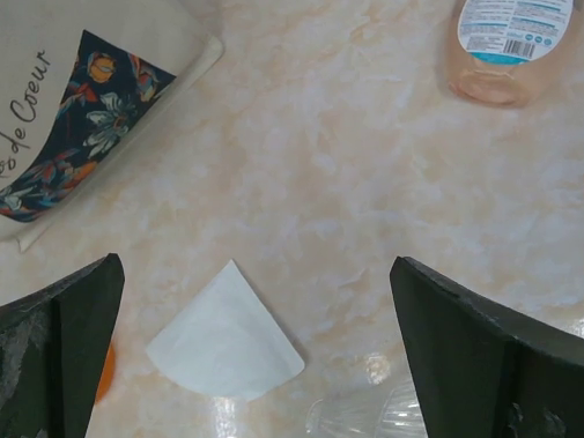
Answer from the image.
What's the camera depth reading for the point at (x=130, y=108)? Roughly 419 mm
distance from the point at (x=534, y=243) to the point at (x=146, y=347)? Roughly 341 mm
How far is the point at (x=413, y=131) away from the point at (x=118, y=414)? Roughly 370 mm
Can you tell how far the point at (x=146, y=347) is from the camera? Roughly 426 mm
Work out which of the point at (x=534, y=243) and the point at (x=118, y=414) is closer to the camera. The point at (x=534, y=243)
Tell me the distance from the camera to the point at (x=413, y=131). Roughly 376 mm
Is the point at (x=209, y=65) nearer than 200 mm to the camera or not? No
